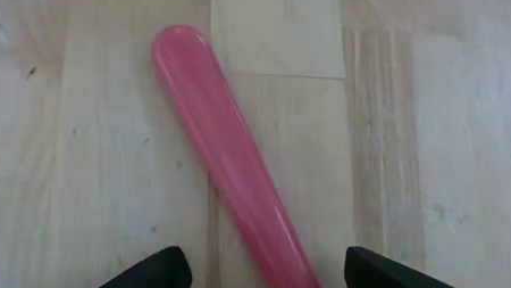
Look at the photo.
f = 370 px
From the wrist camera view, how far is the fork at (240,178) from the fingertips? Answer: The fingertips are 0.025 meters from the fork at (240,178).
